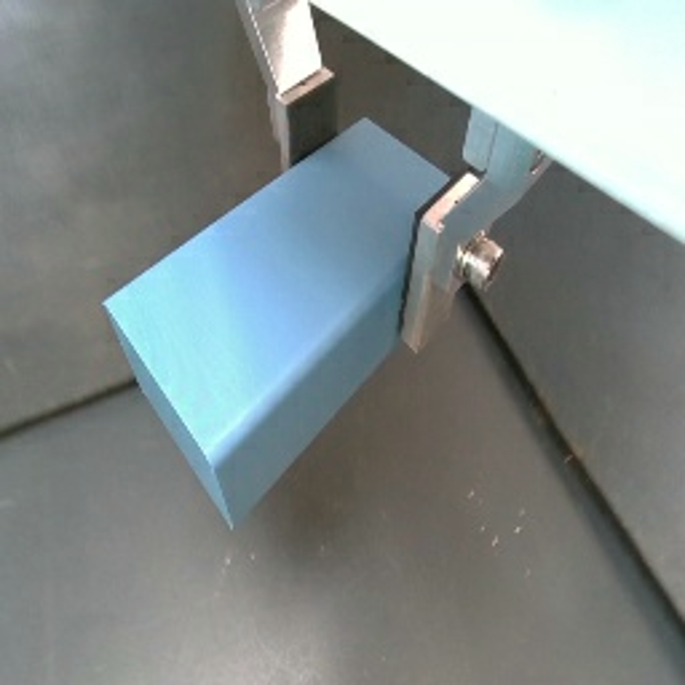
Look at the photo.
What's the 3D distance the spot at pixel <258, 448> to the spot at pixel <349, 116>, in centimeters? 18.3 centimeters
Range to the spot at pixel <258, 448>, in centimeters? 10.7 centimeters
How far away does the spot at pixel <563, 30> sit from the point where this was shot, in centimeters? 6.1 centimeters
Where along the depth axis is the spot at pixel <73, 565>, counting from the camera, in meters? 0.190 meters
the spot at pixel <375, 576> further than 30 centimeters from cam no
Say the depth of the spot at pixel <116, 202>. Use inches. 8.4 inches
